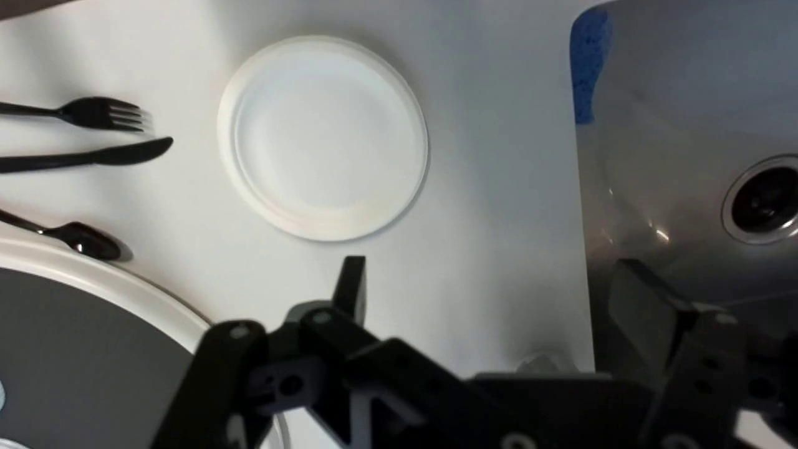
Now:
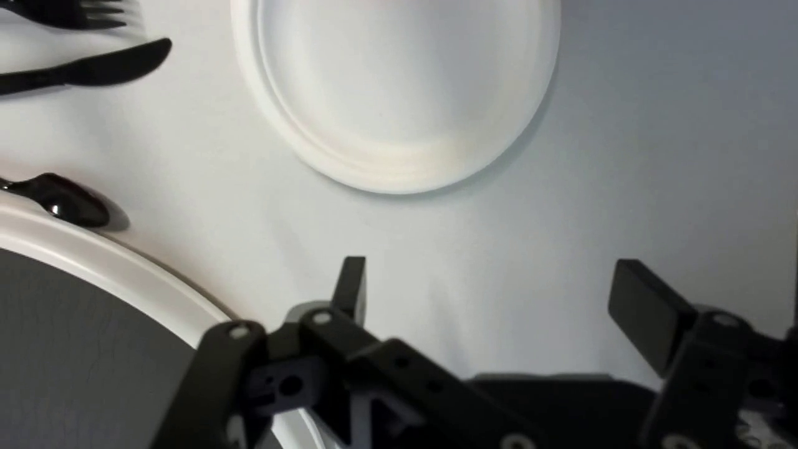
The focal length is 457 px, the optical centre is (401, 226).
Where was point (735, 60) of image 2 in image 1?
[538, 163]
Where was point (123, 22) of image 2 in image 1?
[140, 129]
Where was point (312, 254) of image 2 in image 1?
[270, 280]
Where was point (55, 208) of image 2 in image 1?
[79, 246]
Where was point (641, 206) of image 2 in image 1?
[490, 249]
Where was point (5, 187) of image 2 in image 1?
[40, 232]
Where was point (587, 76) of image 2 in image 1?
[449, 169]
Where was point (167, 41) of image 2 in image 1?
[170, 139]
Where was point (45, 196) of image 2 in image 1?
[72, 238]
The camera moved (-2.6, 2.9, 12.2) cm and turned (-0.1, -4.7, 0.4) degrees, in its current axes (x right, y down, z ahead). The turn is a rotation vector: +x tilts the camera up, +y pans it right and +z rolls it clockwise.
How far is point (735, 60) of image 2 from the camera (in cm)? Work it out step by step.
Same point in image 1: (538, 163)
Lens distortion: small
Without the rotation = (538, 163) rotated by (0.1, 4.7, -0.4) degrees = (580, 159)
Disparity in x = 580 − 735 = -155 px
Pixels from centre = 580 − 401 = 179 px
Depth = (focal length × move right − pixels from centre × move ahead) ÷ disparity = (457 × (-2.6) − 179 × 12.2) ÷ (-155) = (-1188.2 − 2183.8) ÷ (-155) = -3372 ÷ (-155) = 21.8 cm
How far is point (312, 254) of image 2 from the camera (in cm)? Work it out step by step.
Same point in image 1: (270, 280)
Lens distortion: small
Without the rotation = (270, 280) rotated by (0.1, 4.7, -0.4) degrees = (310, 279)
Disparity in y = 279 − 254 = 25 px
Pixels from centre = 279 − 226 = 53 px
Depth = (focal length × move down − pixels from centre × move ahead) ÷ disparity = (457 × 2.9 − 53 × 12.2) ÷ 25 = (1325.3 − 646.6) ÷ 25 = 678.7 ÷ 25 = 27.1 cm
